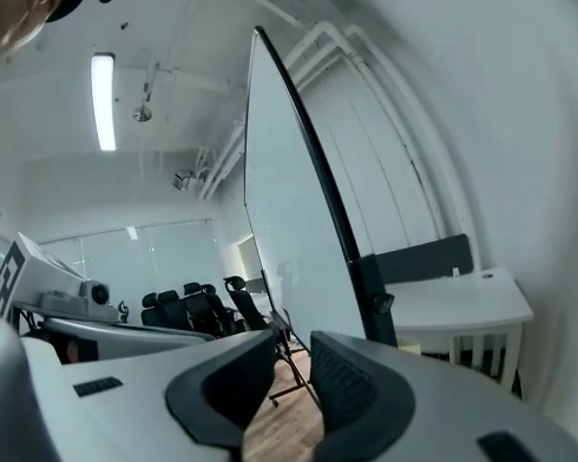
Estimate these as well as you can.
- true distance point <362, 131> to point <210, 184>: 2.54 m
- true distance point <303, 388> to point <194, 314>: 1.96 m
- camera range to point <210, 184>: 2.93 m
